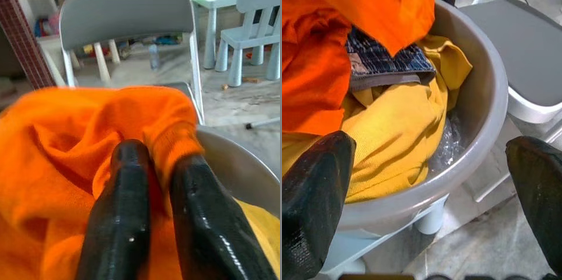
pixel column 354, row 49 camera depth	23 cm
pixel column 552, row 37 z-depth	64 cm
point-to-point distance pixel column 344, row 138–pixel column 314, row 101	9 cm
